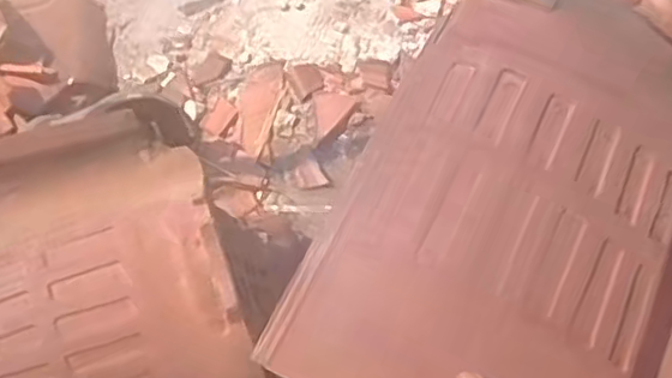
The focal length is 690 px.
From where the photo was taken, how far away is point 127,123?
0.71m

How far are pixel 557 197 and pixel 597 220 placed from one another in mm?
31

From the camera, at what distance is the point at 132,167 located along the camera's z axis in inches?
28.12

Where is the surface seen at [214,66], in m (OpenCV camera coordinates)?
(-0.288, -0.289, 1.671)

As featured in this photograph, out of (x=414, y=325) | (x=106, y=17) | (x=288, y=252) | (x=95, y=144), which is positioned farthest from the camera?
(x=106, y=17)

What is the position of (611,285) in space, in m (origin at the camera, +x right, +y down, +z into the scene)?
(0.173, 0.060, 0.429)

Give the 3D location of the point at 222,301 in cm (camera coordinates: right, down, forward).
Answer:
(-10.6, 10.6, 64.3)

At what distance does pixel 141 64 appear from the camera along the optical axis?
167.4 cm

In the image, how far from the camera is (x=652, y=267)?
443mm

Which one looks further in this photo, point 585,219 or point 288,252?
point 288,252

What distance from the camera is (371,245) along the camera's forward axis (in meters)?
0.42

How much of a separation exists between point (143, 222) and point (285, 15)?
1.18m

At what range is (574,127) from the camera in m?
0.44

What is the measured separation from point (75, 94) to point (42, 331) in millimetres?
1092

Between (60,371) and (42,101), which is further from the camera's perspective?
(42,101)

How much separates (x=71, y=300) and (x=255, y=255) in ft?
1.37

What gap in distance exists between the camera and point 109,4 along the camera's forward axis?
1.81 metres

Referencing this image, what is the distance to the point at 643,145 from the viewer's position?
1.490 feet

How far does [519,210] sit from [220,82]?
1284 millimetres

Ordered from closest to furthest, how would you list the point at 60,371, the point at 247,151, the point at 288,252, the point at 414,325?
the point at 414,325 < the point at 60,371 < the point at 288,252 < the point at 247,151

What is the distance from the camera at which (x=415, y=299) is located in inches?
16.00

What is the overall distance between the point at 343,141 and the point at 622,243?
1.13m

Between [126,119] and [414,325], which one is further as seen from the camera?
[126,119]
